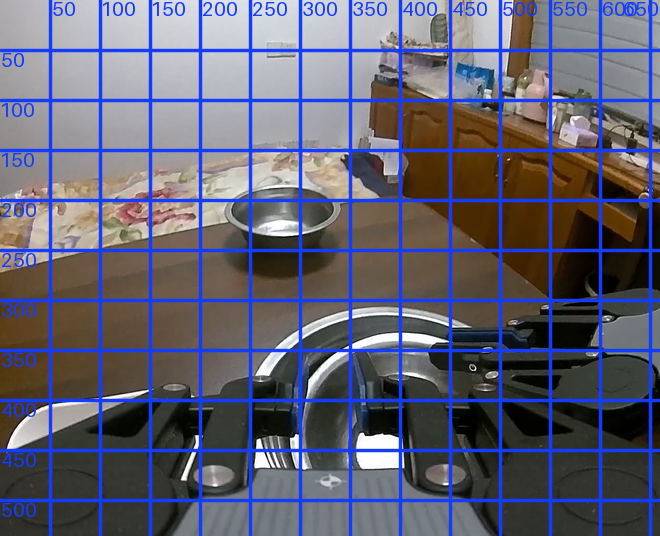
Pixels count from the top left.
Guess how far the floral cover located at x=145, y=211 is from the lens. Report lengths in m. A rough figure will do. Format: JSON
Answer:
{"answer_m": 1.1}
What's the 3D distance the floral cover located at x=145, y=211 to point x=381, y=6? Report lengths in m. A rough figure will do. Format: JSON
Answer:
{"answer_m": 1.9}
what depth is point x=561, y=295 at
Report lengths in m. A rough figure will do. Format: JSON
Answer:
{"answer_m": 1.4}
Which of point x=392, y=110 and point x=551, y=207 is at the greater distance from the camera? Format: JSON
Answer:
{"answer": "point x=392, y=110"}
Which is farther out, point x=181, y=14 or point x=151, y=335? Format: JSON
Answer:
{"answer": "point x=181, y=14"}
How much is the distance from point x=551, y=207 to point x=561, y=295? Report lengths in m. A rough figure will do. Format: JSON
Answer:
{"answer_m": 0.4}
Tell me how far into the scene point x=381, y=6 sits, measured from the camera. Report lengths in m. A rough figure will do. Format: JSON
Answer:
{"answer_m": 2.0}
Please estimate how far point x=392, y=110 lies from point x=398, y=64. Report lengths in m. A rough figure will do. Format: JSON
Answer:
{"answer_m": 0.3}
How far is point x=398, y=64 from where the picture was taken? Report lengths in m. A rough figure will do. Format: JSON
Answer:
{"answer_m": 2.0}
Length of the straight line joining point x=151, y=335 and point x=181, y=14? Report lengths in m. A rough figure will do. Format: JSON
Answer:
{"answer_m": 2.0}
